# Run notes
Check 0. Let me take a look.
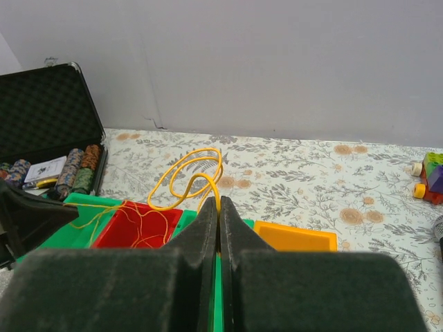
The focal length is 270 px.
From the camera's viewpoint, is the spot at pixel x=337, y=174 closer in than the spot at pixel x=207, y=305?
no
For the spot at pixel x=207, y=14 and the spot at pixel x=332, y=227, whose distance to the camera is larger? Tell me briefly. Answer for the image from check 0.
My answer is the spot at pixel x=207, y=14.
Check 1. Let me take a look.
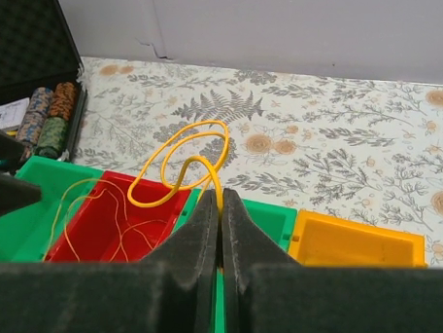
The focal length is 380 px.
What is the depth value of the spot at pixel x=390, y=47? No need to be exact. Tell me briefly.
Roughly 24 inches.
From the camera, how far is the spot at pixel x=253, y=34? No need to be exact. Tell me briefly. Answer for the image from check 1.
Its depth is about 26 inches.
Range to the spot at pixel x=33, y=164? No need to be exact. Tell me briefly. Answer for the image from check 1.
Its depth is about 20 inches.
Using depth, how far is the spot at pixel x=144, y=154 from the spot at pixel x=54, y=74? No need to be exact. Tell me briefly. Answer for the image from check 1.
roughly 11 inches
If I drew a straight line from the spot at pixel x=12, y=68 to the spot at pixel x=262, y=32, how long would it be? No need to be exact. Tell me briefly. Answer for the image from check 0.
Around 28 inches.
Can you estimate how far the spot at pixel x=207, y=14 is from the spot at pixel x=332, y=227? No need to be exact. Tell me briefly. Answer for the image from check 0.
That's roughly 20 inches.
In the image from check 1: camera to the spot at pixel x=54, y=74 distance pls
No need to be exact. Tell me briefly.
It's 28 inches away.
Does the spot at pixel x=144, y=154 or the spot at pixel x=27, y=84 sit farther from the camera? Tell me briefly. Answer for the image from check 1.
The spot at pixel x=27, y=84, by depth.
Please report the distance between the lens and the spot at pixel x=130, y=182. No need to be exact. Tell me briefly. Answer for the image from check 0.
Approximately 26 inches.
